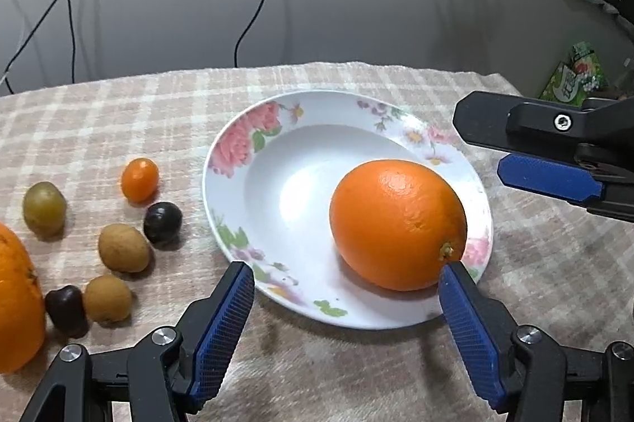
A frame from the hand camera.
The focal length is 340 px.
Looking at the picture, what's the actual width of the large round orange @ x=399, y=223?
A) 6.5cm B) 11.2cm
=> A) 6.5cm
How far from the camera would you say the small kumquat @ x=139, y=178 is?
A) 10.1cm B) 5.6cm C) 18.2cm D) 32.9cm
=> C) 18.2cm
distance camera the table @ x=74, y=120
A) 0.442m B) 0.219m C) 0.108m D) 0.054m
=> B) 0.219m
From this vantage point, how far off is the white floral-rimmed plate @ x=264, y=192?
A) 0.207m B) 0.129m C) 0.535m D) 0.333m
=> A) 0.207m
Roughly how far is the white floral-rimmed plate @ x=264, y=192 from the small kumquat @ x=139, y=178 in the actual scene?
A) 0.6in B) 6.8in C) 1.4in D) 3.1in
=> D) 3.1in
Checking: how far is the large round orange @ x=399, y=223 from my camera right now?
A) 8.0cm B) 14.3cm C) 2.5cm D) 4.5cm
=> B) 14.3cm
